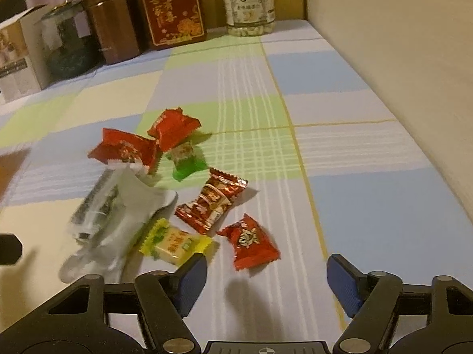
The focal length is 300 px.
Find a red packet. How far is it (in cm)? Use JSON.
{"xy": [171, 126], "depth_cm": 28.6}
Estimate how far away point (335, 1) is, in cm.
43.0
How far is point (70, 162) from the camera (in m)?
0.302
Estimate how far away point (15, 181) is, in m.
0.294
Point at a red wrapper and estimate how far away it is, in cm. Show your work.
Location: (254, 249)
Edge pixels: (234, 253), (265, 233)
Apparent size = sqrt((265 - 234)^2 + (253 - 233)^2) = 37 px
Real size ≈ 2.5 cm
Distance = focal length * real size / apparent size = 300 * 2.5 / 37 = 20.3 cm
